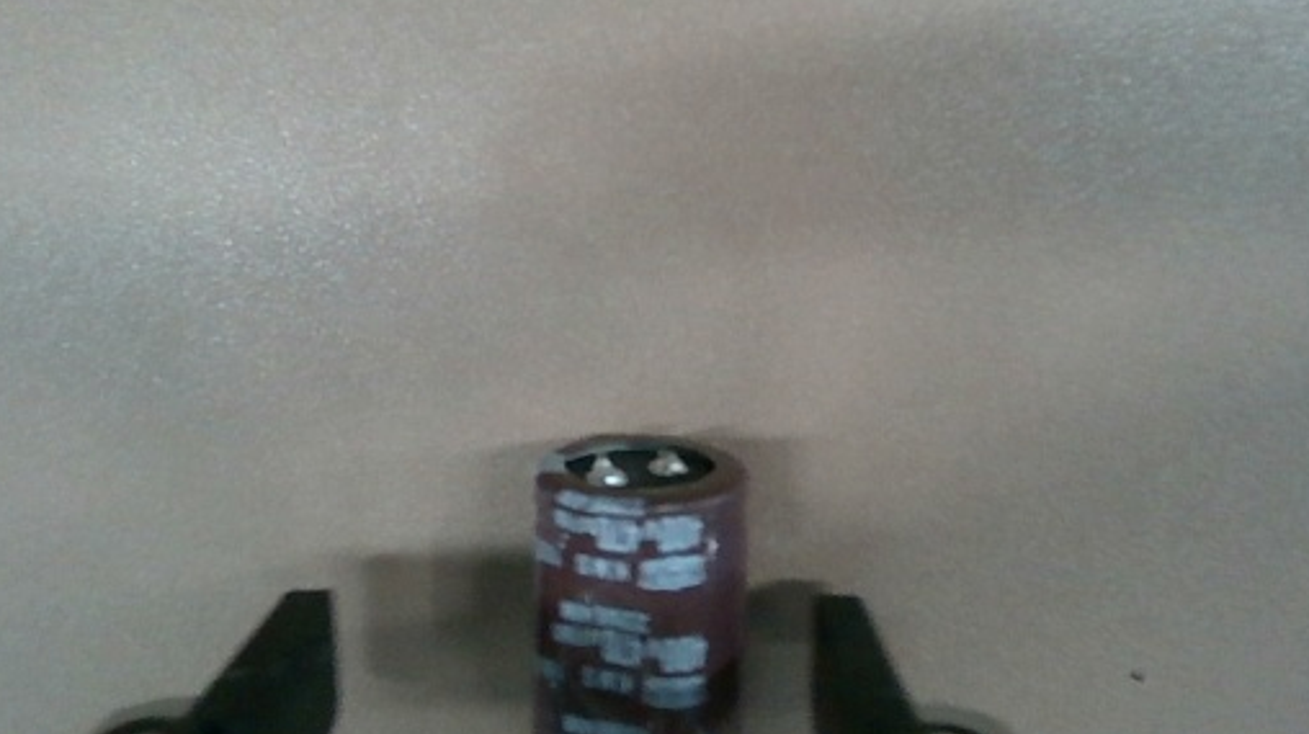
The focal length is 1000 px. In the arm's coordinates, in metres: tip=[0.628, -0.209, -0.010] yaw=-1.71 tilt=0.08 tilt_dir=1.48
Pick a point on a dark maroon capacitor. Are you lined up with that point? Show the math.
Dark maroon capacitor: at (637, 637)
Spot straight below the gripper: (571, 663)
Gap right in the picture ~ 0.013 m
Gap up in the picture ~ 0.020 m
Picture right, in the arm's axes = (cos(yaw), sin(yaw)) = (cos(-1.71), sin(-1.71)) = (-0.139, -0.990)
Picture up, in the arm's axes = (-sin(yaw), cos(yaw)) = (0.990, -0.139)
Move = gap right * picture right + gap up * picture up = 0.013 * (-0.139, -0.990) + 0.020 * (0.990, -0.139) = (0.018, -0.016) m
Goal = tip + move = (0.628, -0.209) + (0.018, -0.016) = (0.646, -0.225) m
Length of the move = sqrt(0.018**2 + (-0.016)**2) = 0.024 m
Lined up (within 0.02 m)? 0.024 >= 0.02, so no
